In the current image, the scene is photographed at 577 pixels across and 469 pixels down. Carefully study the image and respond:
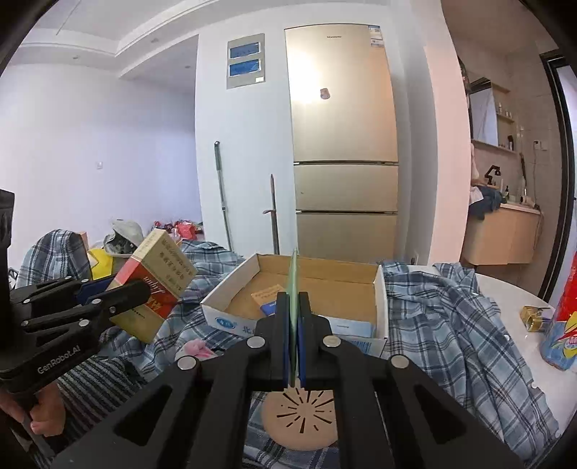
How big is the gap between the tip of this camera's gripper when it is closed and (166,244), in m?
0.113

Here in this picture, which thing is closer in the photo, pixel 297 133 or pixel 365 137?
pixel 365 137

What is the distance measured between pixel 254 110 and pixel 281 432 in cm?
178.8

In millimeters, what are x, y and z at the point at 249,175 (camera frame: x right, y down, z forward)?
(-296, -511, 1654)

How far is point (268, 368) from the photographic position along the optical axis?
0.069 metres

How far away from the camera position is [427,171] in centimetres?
110.1

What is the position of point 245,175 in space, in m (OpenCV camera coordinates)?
(-0.326, -0.509, 1.663)

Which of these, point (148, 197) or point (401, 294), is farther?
point (148, 197)

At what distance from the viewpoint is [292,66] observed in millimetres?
878

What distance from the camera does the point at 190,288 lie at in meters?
0.357

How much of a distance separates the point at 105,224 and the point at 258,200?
6.576 feet

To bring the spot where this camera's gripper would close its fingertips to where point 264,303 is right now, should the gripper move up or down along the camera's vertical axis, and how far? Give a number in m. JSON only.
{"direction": "down", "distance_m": 0.056}

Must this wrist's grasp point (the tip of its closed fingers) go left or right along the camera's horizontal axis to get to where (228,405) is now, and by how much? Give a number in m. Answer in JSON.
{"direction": "left", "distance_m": 0.017}

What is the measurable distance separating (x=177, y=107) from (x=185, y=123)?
1.044 ft

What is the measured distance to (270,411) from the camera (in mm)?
149

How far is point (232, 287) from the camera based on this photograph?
0.357 m

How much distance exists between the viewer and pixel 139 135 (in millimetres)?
2262

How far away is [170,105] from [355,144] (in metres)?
3.160

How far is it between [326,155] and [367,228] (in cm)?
41.9

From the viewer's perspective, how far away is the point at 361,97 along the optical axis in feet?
2.849

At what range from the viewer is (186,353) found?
21.0 centimetres

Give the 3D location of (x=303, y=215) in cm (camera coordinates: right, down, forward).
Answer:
(8.0, -12.9, 113.7)

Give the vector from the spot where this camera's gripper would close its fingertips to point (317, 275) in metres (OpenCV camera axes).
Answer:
(0.055, 0.027, 0.280)

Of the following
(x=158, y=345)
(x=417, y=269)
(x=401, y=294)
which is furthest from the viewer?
(x=417, y=269)

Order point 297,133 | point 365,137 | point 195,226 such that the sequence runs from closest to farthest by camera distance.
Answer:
point 365,137 < point 297,133 < point 195,226

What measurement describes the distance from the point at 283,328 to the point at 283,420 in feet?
0.413

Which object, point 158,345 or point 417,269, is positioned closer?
point 158,345
